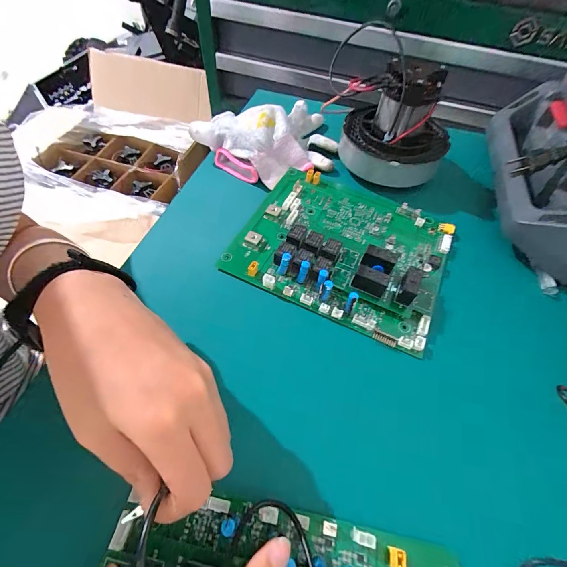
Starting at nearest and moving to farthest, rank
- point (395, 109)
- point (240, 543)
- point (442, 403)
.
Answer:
point (240, 543) < point (442, 403) < point (395, 109)

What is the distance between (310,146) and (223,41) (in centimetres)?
33.8

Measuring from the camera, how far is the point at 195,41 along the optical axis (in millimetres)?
1313

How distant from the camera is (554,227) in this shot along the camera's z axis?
270 millimetres

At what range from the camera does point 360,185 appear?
14.44 inches

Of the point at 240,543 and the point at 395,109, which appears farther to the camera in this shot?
the point at 395,109

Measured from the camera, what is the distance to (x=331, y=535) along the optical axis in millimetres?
180

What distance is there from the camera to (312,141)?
0.401 m

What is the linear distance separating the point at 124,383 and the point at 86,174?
104.7cm

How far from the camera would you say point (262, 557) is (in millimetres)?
149

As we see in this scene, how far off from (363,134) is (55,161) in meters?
1.079

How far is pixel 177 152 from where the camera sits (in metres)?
0.999

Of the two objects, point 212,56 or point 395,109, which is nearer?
point 395,109

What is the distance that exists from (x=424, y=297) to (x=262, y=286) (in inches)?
5.83

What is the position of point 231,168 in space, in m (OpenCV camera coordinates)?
(-0.065, -0.144, 0.372)

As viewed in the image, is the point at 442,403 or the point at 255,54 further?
the point at 255,54

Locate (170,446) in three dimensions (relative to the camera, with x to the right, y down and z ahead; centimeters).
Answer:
(-5.0, 7.3, 13.3)

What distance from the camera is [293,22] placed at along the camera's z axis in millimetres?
482

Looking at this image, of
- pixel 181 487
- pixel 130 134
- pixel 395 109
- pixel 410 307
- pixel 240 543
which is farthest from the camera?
pixel 130 134

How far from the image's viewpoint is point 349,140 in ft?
1.185

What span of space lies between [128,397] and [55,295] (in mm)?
73

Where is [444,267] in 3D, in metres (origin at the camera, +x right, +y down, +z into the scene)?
(0.162, -0.016, 0.300)

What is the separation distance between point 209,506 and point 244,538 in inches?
1.09
